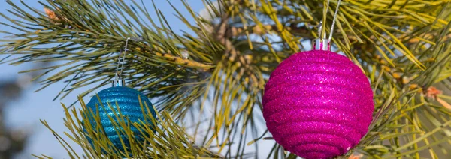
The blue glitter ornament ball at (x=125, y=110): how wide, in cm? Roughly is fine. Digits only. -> 6
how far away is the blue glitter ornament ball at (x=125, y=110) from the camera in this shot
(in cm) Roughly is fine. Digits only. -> 71
